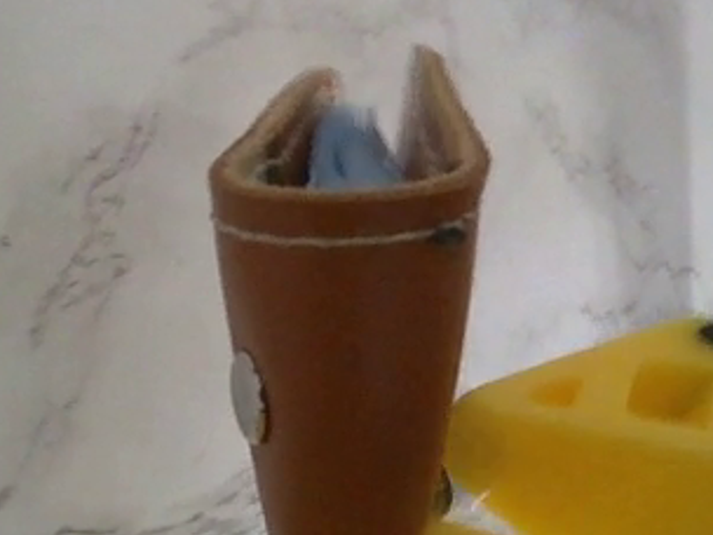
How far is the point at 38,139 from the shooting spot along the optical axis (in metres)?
0.139

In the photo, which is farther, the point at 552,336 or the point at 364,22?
the point at 552,336

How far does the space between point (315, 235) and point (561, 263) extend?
0.245 meters

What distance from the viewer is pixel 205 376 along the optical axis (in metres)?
0.173

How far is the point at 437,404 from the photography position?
0.065 m

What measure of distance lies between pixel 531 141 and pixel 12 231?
0.166 metres

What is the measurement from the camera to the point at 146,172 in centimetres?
15.7

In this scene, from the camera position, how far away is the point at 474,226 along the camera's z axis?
0.063 meters

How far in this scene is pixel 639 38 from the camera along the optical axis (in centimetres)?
31.7

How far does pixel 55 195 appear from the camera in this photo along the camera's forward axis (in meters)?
0.143

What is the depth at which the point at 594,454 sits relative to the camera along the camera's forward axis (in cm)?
11.6

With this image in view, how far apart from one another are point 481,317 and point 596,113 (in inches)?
3.38

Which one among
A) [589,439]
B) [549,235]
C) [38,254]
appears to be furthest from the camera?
[549,235]

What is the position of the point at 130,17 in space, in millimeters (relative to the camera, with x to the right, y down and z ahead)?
(-36, -40, 151)

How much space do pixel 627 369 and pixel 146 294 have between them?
83 mm

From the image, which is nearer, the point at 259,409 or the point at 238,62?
the point at 259,409

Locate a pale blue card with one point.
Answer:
(343, 156)

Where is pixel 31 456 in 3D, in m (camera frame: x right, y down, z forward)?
(-0.052, 0.030, 0.144)
